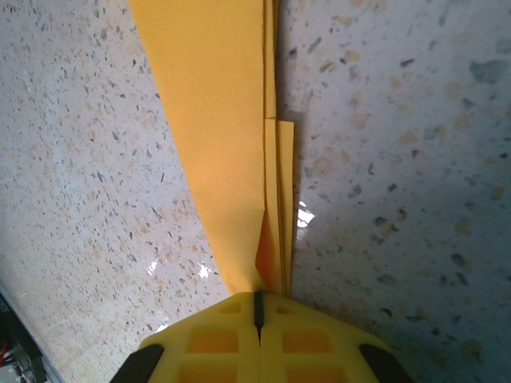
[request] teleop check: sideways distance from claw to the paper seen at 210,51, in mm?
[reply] Left by 13 millimeters.
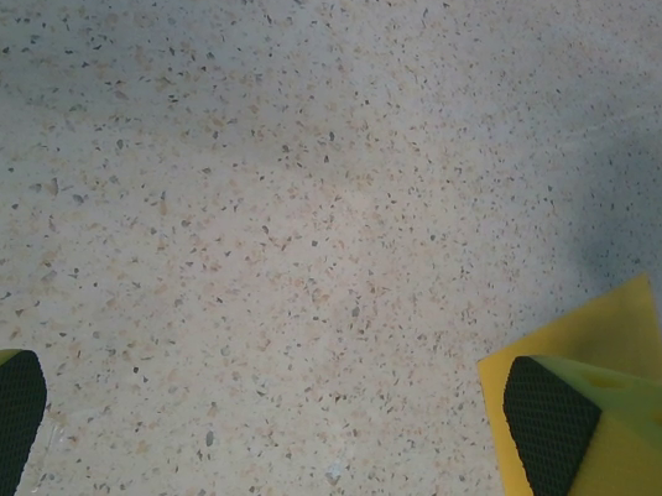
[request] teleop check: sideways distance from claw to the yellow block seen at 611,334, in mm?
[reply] Right by 228 millimeters.
